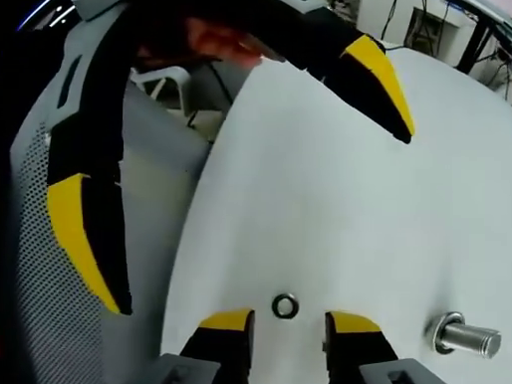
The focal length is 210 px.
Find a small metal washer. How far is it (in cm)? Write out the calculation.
Location: (285, 304)
Opposite edges: (271, 306), (298, 306)
Size in the image = 298 - 271 = 27 px
Physical size ≈ 1.9 cm
Distance from the camera = focal length × physical size / size in the image = 210 × 1.9 / 27 = 14.8 cm
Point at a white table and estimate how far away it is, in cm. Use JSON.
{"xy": [384, 206], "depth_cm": 15.4}
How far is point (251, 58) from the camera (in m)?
0.102
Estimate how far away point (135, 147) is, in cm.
12.5
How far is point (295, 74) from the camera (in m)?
0.207
